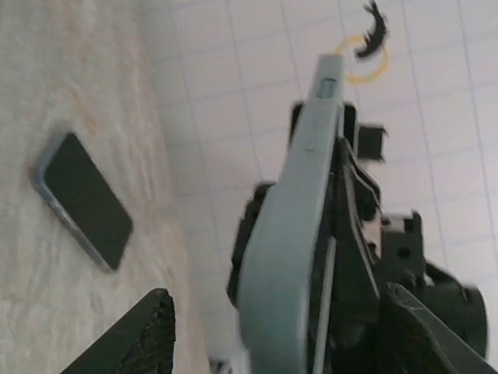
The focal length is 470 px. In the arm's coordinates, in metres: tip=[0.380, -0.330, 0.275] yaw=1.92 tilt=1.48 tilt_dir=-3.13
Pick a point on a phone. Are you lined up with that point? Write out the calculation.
Phone: pixel (66, 178)
Where the gripper would land, going straight down: (258, 312)
Gap right in the picture: about 0.181 m (measured parallel to the ground, though from here the point appears left of the landing spot)
Gap up in the picture: about 0.232 m
Picture right, in the arm's axes = (cos(yaw), sin(yaw)) = (cos(1.92), sin(1.92)) = (-0.342, 0.940)
Picture up, in the arm's axes = (-sin(yaw), cos(yaw)) = (-0.940, -0.342)
Move = gap right * picture right + gap up * picture up = 0.181 * (-0.342, 0.940) + 0.232 * (-0.940, -0.342) = (-0.280, 0.091) m
Goal = tip + move = (0.380, -0.330) + (-0.280, 0.091) = (0.100, -0.239) m
Distance to move = sqrt((-0.280)^2 + 0.091^2) = 0.294 m
Lined up (within 0.02 m)? 0.294 >= 0.02, so no
